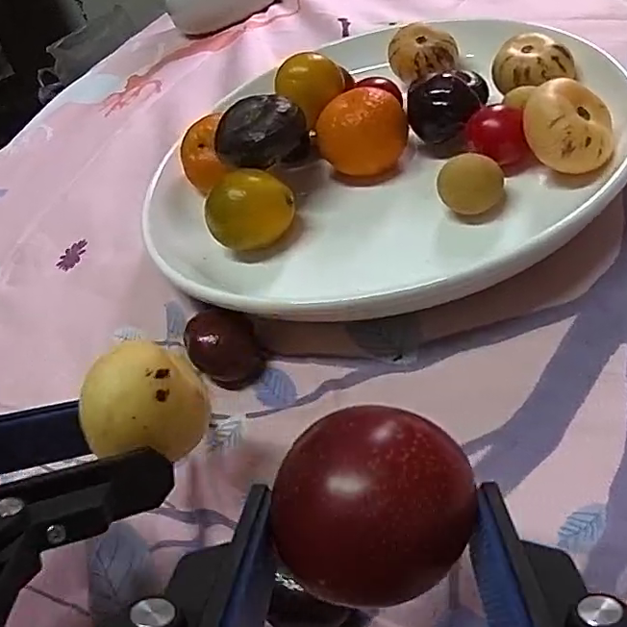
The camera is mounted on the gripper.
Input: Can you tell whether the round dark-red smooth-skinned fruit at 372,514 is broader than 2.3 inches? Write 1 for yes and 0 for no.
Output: 0
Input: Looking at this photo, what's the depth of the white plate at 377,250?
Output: 25.4 centimeters
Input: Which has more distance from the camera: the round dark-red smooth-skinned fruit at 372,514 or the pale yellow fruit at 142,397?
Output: the pale yellow fruit
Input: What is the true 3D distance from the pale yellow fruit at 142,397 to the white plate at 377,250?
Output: 13.4 centimeters
